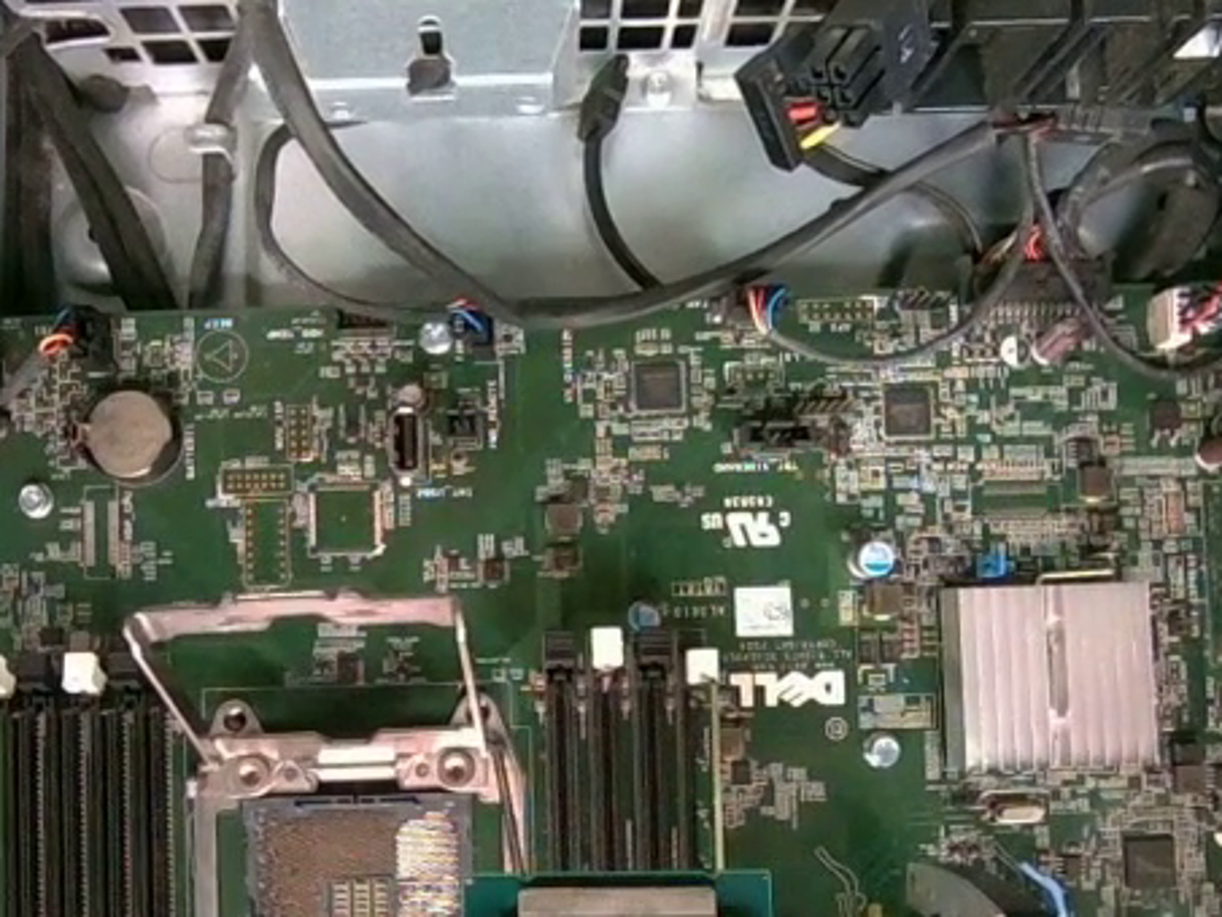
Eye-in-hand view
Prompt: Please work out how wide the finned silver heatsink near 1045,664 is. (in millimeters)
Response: about 46 mm

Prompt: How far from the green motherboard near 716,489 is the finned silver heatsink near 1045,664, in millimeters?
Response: about 82 mm

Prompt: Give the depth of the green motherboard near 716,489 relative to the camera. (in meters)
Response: about 0.249 m

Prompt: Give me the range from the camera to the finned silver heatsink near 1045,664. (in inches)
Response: about 9.2 in

